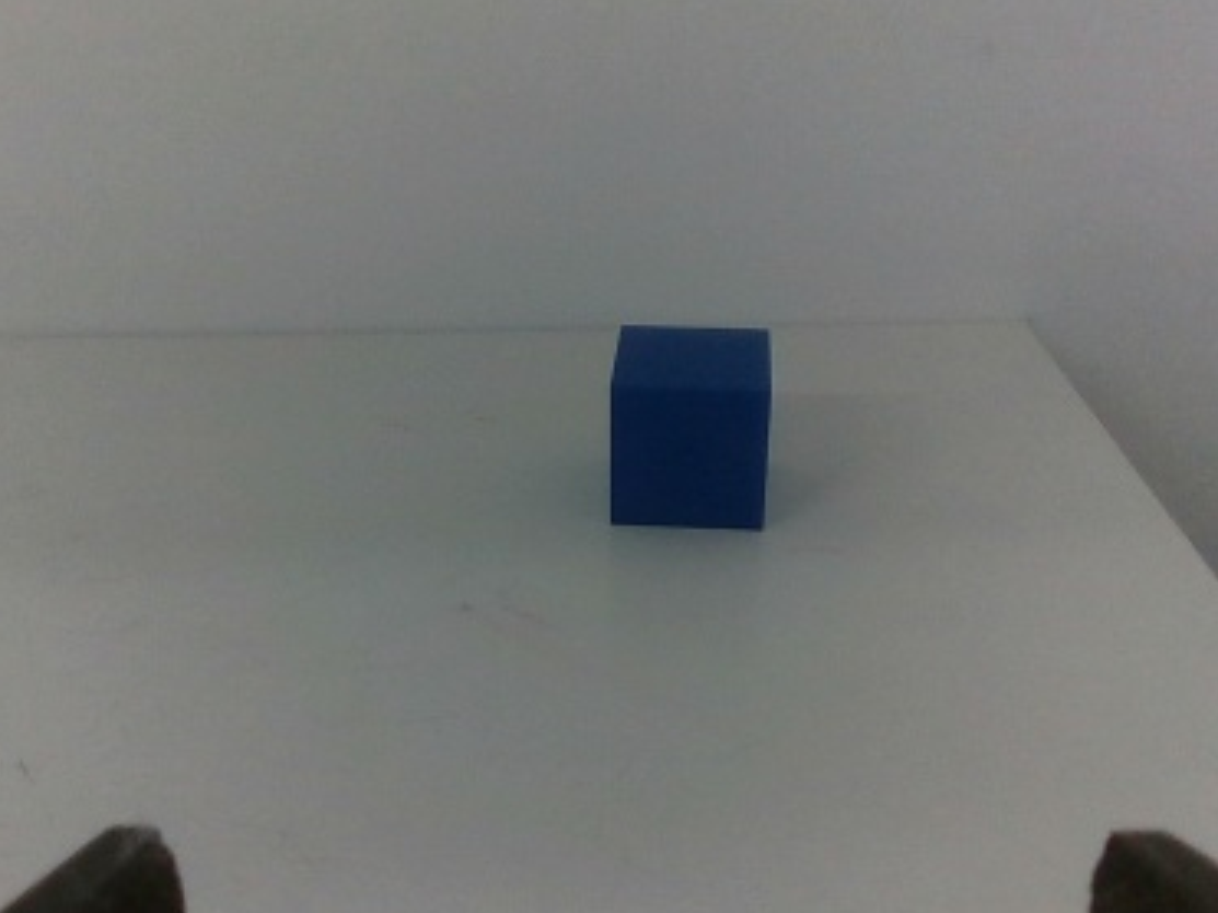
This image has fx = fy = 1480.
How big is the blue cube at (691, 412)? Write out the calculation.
Actual span ≈ 7.0 cm
Edges: (691, 326), (691, 527)
Apparent span = 527 - 326 = 201 px
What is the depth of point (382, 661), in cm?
42.4
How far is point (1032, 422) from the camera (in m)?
0.56
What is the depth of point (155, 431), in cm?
56.7
